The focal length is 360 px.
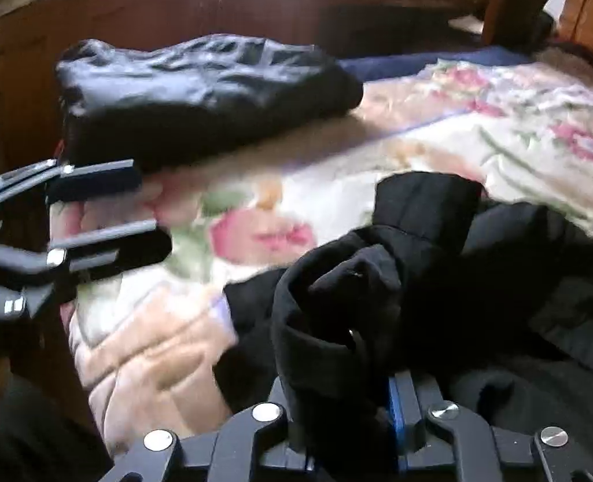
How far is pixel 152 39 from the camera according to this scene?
2.876ft

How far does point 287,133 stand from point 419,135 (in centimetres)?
18.5

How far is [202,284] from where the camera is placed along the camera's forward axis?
283 millimetres

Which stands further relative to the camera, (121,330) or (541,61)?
(541,61)

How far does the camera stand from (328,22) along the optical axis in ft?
3.777

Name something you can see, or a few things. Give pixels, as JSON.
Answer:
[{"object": "black garment", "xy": [518, 298]}]

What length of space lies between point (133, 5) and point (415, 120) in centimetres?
81.7

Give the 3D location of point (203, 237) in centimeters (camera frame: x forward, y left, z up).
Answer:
(32.5, 8.3, 0.4)

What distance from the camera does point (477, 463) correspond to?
0.054m

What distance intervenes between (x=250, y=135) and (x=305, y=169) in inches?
4.31

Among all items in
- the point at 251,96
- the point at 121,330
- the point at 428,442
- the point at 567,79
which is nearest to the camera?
the point at 428,442

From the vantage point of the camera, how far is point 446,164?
1.432 feet

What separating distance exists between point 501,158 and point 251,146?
0.345 metres

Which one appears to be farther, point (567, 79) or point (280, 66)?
point (567, 79)

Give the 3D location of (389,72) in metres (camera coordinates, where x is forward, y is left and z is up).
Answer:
(0.699, -0.183, 0.353)

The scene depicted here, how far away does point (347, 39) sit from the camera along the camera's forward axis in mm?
1243

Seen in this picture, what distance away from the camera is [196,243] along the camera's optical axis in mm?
318

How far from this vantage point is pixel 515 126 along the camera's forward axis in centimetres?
55.3
